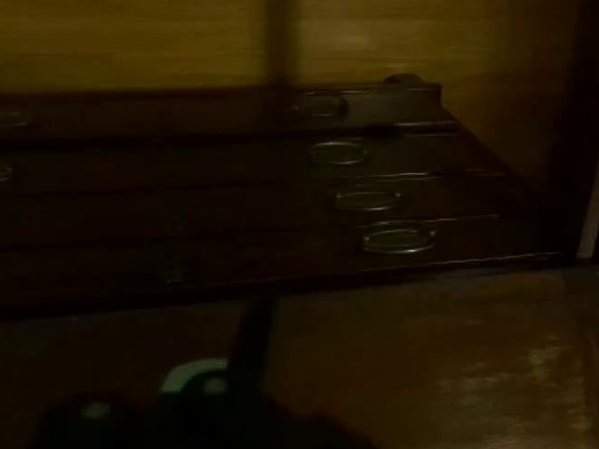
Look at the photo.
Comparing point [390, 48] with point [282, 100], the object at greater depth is point [390, 48].
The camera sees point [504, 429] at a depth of 0.59 m.
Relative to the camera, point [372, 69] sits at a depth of 1.44 m.
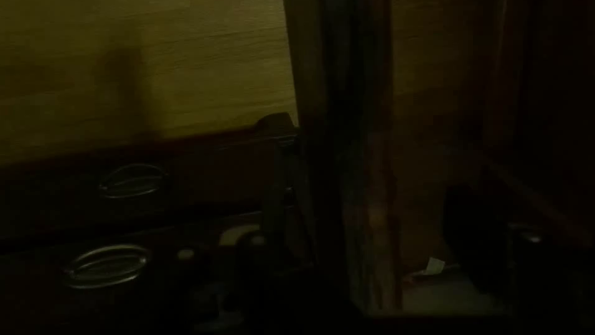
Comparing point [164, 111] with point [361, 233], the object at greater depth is point [164, 111].
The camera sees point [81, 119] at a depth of 0.89 m.
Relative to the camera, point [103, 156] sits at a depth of 0.92 m.
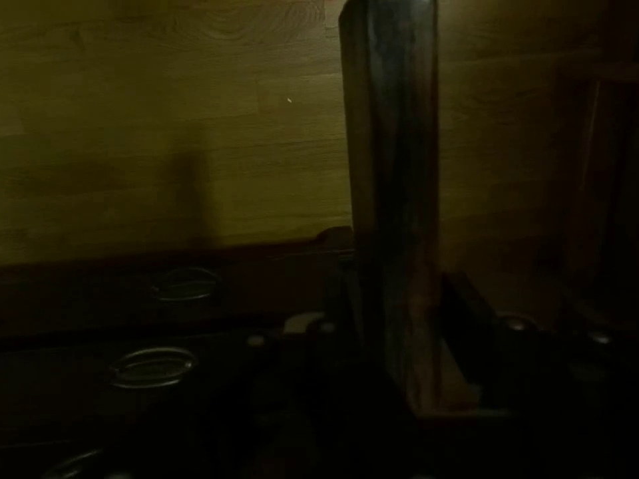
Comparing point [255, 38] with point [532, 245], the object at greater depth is point [532, 245].
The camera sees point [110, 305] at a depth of 0.69 m.
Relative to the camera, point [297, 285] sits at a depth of 0.70 m.
